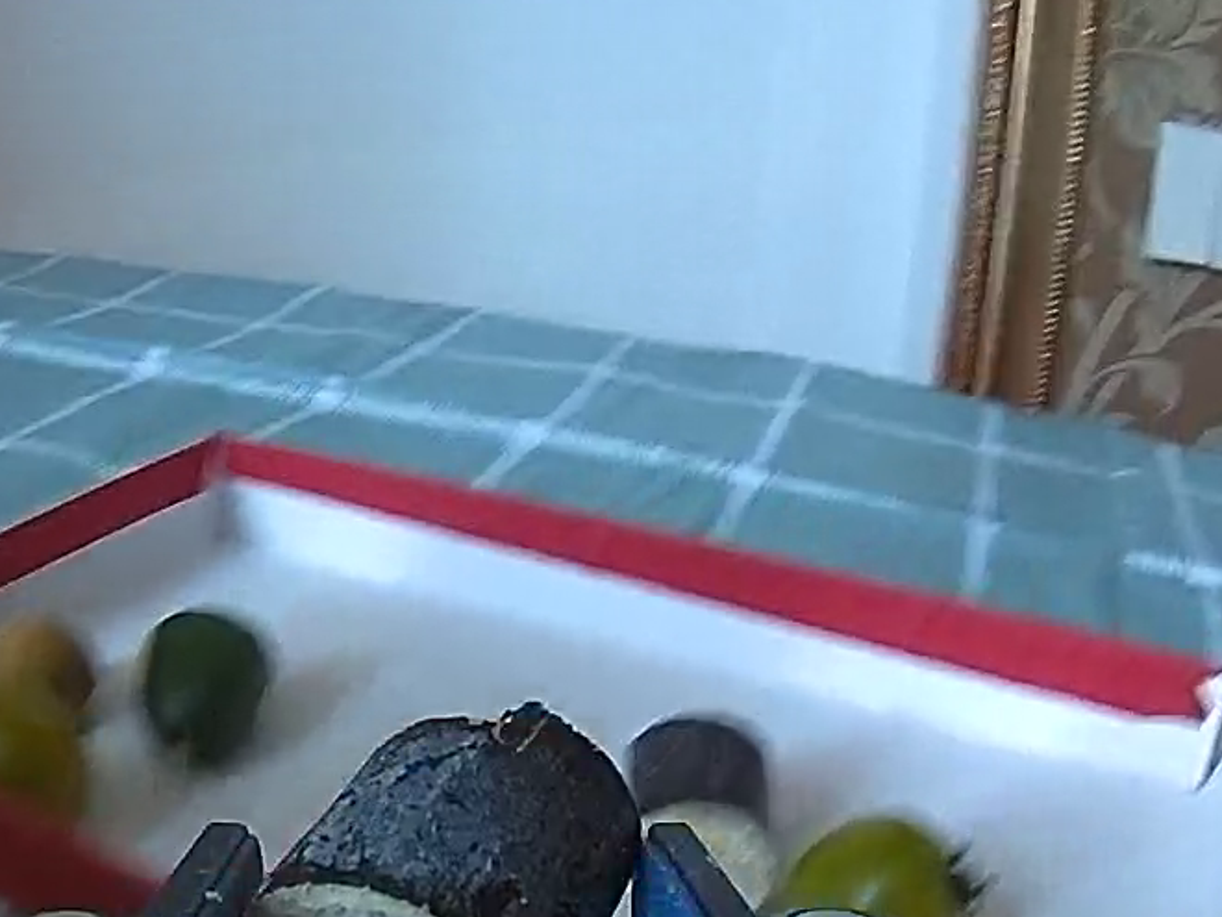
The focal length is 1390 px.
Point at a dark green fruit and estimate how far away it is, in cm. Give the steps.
Pixel: (206, 677)
Opposite edges: (175, 756), (224, 616)
Span in pixels = √((224 − 175)² + (756 − 616)²) = 148 px
True span ≈ 3.5 cm
Depth = focal length × true span / span in pixels = 1390 × 3.5 / 148 = 32.9 cm
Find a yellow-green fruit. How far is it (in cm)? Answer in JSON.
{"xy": [0, 734], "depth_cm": 27.3}
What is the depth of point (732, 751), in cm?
28.0
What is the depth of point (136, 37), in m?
0.921
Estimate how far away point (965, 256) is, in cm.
81.2
